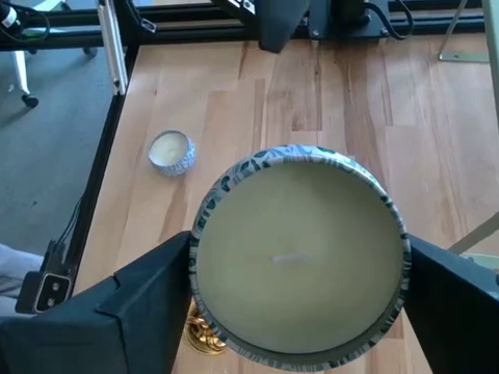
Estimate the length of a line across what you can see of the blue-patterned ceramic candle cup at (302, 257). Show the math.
Real size ≈ 5.9 cm
Edges: (190, 249), (410, 266)
Size in the image = √((410 - 190)² + (266 - 249)²) = 221 px
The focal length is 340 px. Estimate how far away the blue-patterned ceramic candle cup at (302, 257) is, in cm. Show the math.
Distance from the camera = focal length × real size / size in the image = 340 × 5.9 / 221 = 9.1 cm
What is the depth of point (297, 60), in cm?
54.6
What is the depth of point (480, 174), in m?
0.439
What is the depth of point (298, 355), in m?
0.097
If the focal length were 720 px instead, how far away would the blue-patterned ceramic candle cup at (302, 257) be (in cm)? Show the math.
Distance from the camera = focal length × real size / size in the image = 720 × 5.9 / 221 = 19.2 cm
